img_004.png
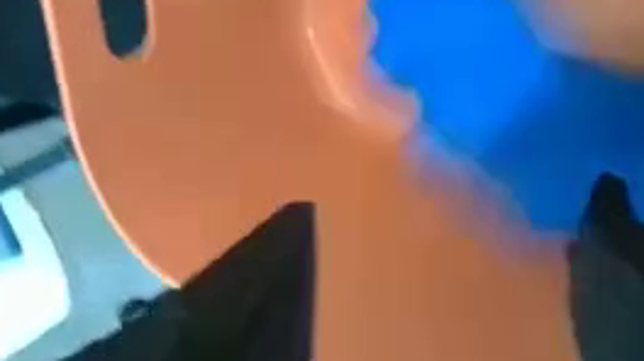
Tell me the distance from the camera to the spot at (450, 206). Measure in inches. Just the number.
8.3
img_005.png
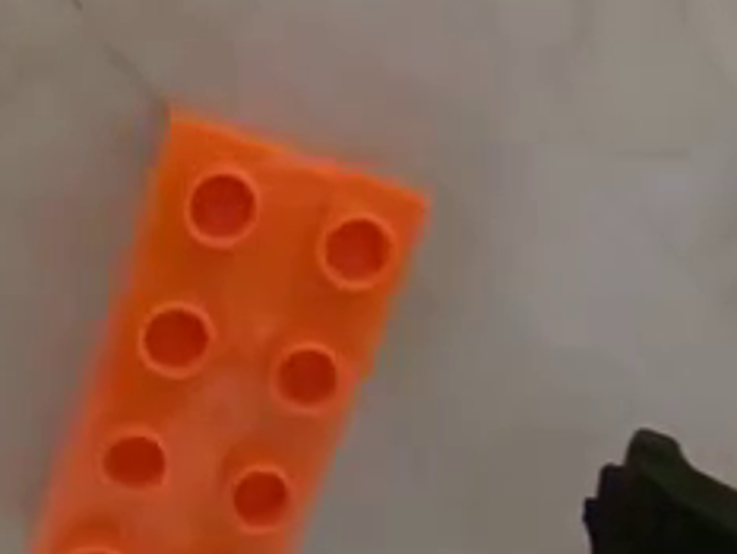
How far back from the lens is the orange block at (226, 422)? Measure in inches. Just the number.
4.6
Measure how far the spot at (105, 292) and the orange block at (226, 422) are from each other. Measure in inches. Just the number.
1.0
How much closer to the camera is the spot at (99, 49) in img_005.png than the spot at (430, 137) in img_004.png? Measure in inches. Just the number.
3.6
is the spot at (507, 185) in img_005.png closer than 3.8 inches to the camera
No.
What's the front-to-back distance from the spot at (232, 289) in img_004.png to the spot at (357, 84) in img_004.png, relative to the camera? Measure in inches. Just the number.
5.9
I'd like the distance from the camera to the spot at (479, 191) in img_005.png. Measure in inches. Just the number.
5.4
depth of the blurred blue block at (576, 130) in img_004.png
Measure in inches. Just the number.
6.2
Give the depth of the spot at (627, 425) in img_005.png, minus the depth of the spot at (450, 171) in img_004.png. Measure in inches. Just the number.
-2.7
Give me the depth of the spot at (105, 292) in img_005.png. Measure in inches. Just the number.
5.0
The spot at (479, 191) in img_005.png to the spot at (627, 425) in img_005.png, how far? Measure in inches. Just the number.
1.6
